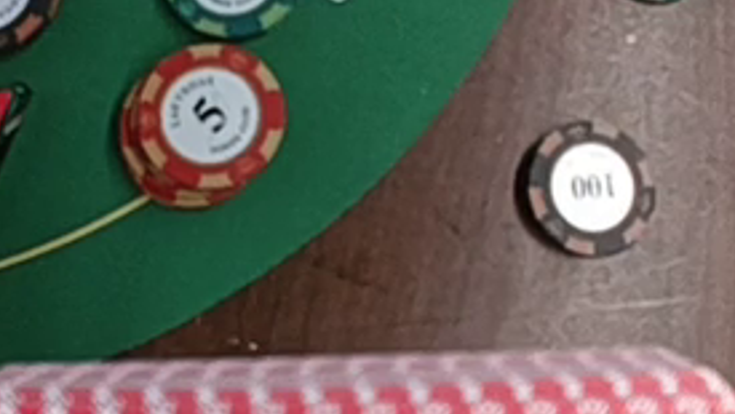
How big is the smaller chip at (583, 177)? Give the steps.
Actual span ≈ 4.0 cm
Opposite edges: (567, 124), (607, 254)
Apparent span = sqrt((607 - 567)^2 + (254 - 124)^2) = 136 px
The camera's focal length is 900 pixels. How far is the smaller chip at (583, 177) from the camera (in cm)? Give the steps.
Depth = focal length * actual span / apparent span = 900 * 4.0 / 136 = 26.5 cm
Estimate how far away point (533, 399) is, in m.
0.060
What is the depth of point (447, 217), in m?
0.258
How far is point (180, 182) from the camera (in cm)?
23.7
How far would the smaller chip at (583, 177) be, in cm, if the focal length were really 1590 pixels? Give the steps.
Depth = focal length * actual span / apparent span = 1590 * 4.0 / 136 = 46.8 cm
